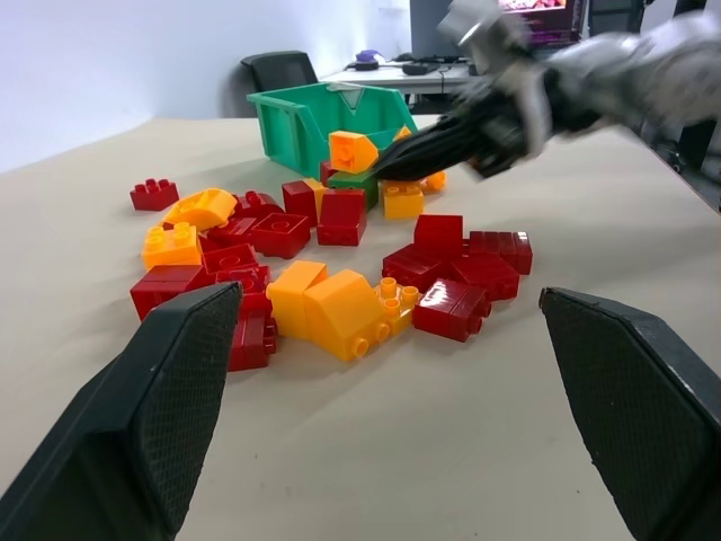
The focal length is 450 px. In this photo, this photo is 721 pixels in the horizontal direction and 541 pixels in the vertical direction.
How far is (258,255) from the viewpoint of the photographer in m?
0.327

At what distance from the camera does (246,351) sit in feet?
0.718

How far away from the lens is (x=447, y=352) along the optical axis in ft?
0.743

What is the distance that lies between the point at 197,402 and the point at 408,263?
0.686ft

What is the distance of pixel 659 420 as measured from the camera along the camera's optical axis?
63 mm

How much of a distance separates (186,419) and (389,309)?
0.550 ft

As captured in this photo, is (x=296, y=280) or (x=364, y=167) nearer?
(x=296, y=280)

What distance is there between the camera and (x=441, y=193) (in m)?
0.420

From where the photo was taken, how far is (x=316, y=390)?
21.0cm

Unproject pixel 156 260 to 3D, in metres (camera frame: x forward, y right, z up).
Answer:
(0.274, -0.127, 0.007)

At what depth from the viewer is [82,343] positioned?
0.253m

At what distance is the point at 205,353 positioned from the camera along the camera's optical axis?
7.9 cm

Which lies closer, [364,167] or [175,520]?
[175,520]

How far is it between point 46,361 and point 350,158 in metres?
0.247

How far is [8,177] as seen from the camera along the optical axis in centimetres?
57.0

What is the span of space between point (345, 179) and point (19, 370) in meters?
0.247

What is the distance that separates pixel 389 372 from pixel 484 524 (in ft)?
0.274

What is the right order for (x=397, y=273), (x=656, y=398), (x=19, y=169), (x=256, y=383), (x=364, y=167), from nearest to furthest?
1. (x=656, y=398)
2. (x=256, y=383)
3. (x=397, y=273)
4. (x=364, y=167)
5. (x=19, y=169)

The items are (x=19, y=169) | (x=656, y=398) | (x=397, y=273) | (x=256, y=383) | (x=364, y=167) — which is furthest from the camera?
(x=19, y=169)

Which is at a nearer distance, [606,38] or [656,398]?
[656,398]

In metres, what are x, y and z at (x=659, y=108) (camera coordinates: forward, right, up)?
(0.288, 0.196, 0.107)

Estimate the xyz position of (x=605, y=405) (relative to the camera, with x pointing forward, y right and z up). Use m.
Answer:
(0.076, 0.042, -0.023)

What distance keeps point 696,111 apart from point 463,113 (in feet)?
0.487
